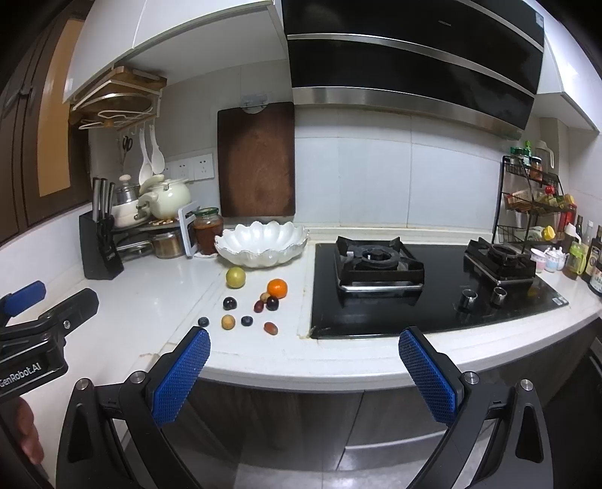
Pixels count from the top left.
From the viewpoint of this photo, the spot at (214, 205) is 80.9 centimeters away.
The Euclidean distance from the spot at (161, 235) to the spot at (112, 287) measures 24.0 centimeters.
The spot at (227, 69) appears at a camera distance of 58.6 centimeters.
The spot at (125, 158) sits 64.7 centimeters from the camera.
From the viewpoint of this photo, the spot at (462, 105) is 48.0 centimeters away.
